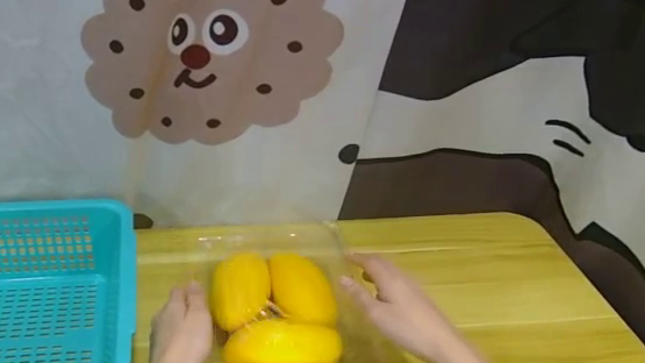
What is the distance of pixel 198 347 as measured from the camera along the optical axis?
0.432 metres

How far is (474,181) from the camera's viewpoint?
0.791m

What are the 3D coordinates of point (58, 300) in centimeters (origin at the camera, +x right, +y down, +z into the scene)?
(-29.2, 14.5, 55.6)

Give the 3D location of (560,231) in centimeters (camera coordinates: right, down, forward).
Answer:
(31.0, 7.6, 78.9)

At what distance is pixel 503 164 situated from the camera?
0.787 metres

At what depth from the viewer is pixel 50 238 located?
1.848 feet

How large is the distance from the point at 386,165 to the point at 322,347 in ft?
0.955

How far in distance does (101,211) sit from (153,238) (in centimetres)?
12.2

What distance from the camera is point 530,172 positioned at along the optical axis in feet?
2.645

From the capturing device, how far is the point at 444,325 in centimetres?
44.6

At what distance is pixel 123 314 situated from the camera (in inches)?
17.40

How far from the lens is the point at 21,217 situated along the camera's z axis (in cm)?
54.4

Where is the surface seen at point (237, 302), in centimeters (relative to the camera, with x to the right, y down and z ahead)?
(-8.8, 14.0, 55.8)

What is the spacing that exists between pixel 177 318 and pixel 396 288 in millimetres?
193

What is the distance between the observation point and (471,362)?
42.7 centimetres
